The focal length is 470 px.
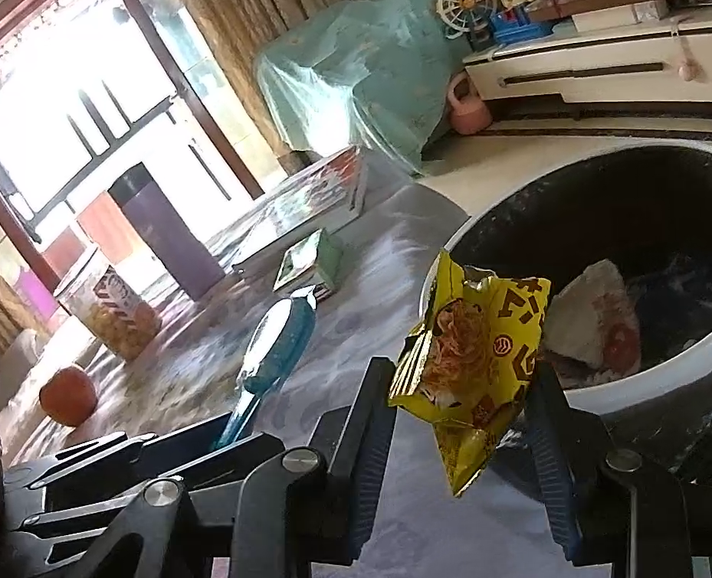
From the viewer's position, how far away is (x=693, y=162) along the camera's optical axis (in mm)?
212

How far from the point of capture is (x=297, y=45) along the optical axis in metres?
2.000

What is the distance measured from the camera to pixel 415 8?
162.3cm

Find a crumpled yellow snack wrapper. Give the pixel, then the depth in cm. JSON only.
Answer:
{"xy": [474, 360], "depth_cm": 11.3}

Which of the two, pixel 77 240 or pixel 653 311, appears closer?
pixel 653 311

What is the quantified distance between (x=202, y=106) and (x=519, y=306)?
8.274ft

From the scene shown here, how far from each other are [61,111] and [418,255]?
11.466ft

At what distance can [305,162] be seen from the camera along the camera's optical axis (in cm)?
241.2

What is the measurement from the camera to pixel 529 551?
153mm

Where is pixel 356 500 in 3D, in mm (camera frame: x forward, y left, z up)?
(80, 1, -38)

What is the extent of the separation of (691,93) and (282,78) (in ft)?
5.584

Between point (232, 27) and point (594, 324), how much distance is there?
2398 mm

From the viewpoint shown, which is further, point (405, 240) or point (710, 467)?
point (405, 240)

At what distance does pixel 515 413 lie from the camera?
107mm

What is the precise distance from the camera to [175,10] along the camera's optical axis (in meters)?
2.311

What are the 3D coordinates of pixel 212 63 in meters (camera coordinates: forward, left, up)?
(2.254, 0.818, 1.164)

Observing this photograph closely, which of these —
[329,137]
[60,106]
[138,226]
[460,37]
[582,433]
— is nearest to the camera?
[582,433]

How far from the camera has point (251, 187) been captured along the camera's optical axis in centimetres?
255.4
